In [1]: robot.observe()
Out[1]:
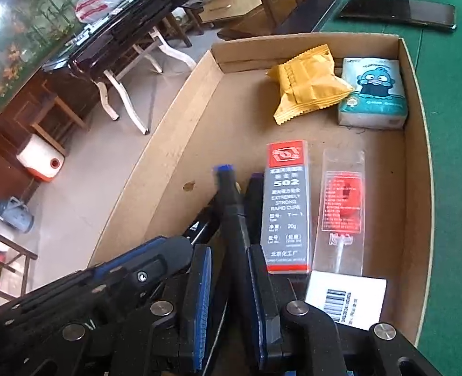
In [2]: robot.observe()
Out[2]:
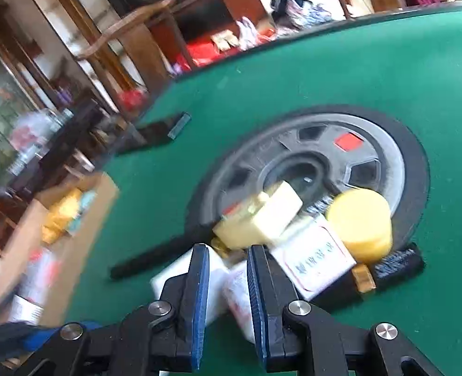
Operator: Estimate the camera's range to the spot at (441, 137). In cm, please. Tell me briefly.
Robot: I'd estimate 19.8 cm.
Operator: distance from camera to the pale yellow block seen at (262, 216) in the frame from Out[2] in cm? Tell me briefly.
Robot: The depth is 17.6 cm.
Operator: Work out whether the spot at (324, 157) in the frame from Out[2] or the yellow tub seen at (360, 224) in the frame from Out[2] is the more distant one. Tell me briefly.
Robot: Farther: the spot at (324, 157) in the frame from Out[2]
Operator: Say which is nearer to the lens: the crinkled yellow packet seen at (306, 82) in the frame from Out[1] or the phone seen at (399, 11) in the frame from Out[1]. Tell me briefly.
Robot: Should be the crinkled yellow packet.
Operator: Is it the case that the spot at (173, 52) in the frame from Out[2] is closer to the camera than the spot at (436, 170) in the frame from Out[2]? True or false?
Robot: False
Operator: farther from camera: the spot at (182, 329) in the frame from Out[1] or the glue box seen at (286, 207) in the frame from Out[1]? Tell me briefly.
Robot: The glue box seen at (286, 207) in the frame from Out[1], by depth.
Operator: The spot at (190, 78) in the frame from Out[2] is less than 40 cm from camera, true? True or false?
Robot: False
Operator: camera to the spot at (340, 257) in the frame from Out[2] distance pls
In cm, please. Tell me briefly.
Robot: Close to 14.0 cm.
